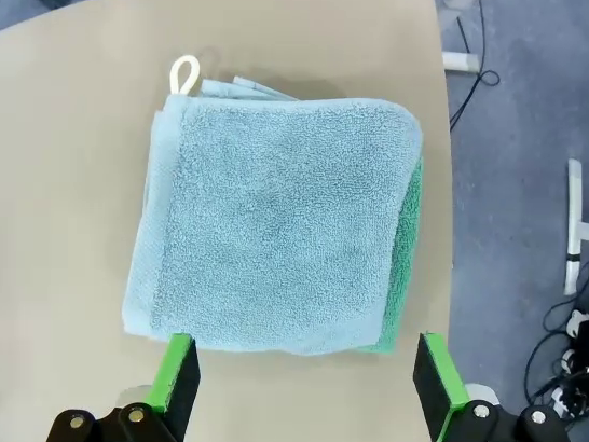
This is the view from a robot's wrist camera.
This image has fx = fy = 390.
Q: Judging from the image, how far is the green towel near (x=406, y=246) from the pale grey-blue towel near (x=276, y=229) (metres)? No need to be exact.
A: 0.10 m or so.
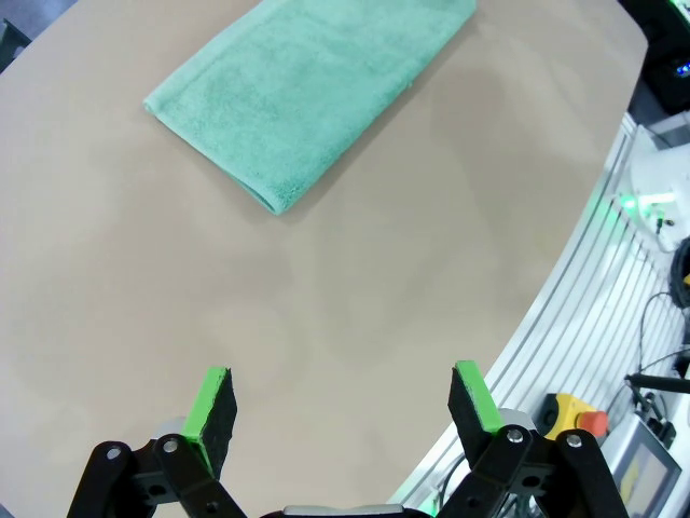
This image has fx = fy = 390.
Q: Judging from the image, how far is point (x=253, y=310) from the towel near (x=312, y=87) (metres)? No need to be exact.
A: 0.21 m or so.
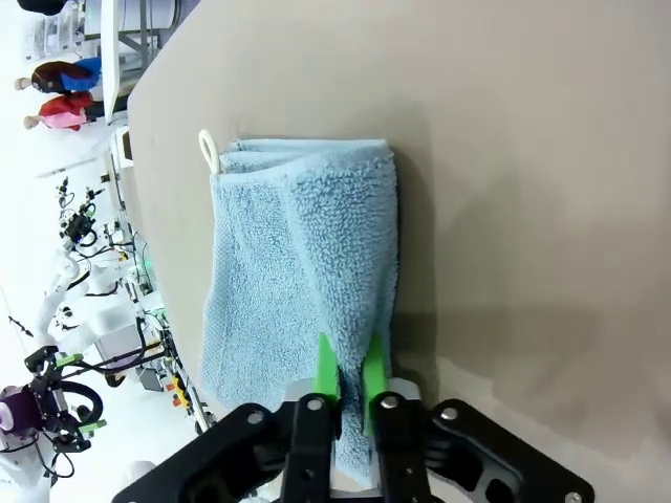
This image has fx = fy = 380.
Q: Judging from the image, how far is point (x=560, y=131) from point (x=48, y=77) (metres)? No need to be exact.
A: 4.56 m or so.
